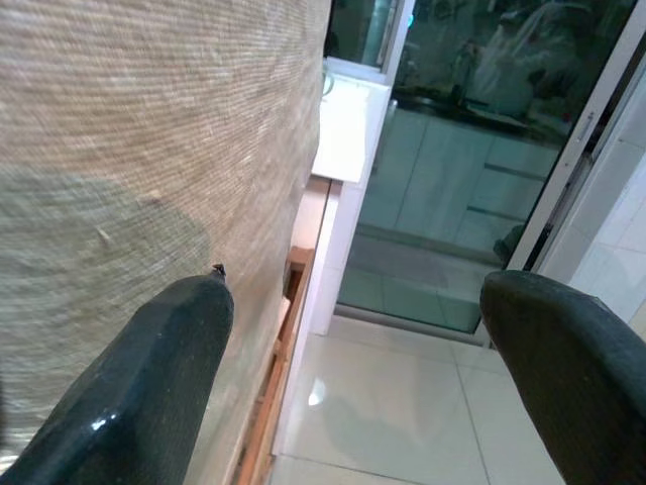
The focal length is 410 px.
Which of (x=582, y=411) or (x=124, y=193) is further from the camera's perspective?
(x=124, y=193)

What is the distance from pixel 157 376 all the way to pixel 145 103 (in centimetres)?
5.8

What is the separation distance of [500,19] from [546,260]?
0.672 metres

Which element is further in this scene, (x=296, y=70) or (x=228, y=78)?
(x=296, y=70)

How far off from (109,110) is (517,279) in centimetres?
9.2

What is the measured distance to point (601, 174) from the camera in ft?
3.584

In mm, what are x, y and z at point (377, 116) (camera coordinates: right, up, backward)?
(130, 301, -995)

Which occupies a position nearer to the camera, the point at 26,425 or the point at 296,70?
the point at 26,425

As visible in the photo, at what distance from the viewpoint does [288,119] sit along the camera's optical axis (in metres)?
0.194

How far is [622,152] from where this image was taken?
1048mm

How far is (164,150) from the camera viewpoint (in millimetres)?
98

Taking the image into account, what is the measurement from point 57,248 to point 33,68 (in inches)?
1.30

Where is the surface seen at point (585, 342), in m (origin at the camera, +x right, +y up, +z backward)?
(0.043, -0.016, -0.067)

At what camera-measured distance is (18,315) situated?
0.084 meters

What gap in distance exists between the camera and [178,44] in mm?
93

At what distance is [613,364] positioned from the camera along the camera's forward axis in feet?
0.203

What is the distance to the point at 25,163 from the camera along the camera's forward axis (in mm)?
72

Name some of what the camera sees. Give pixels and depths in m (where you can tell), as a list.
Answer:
- cloth [121,153]: 0.086 m
- white counter [347,121]
